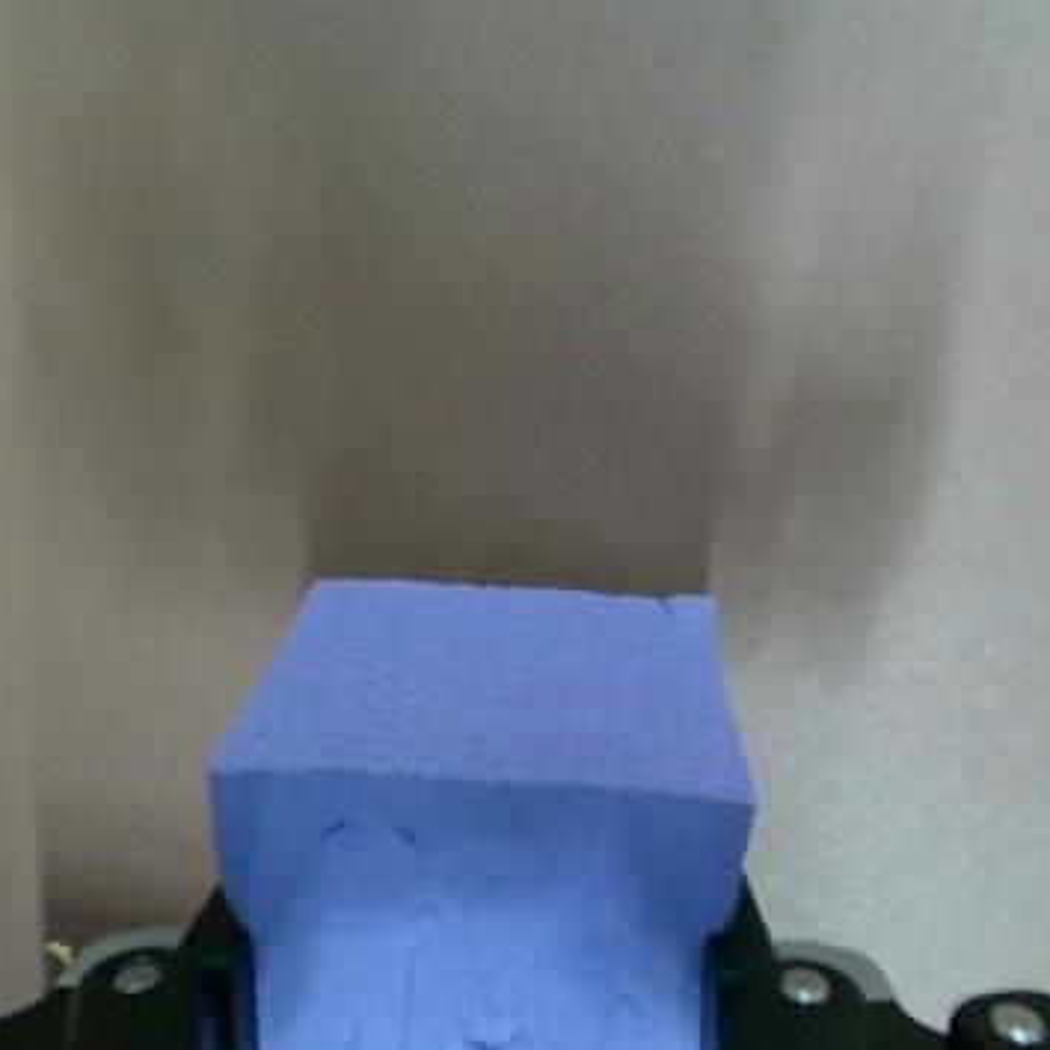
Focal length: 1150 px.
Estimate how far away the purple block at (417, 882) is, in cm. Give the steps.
Actual size ≈ 5.5 cm
Endpoints: (223, 882), (740, 882)
Size in the image = 740 - 223 = 517 px
Depth = focal length × actual size / size in the image = 1150 × 5.5 / 517 = 12.2 cm
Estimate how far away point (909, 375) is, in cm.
17.3
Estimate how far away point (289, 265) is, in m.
0.182
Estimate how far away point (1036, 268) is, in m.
0.168
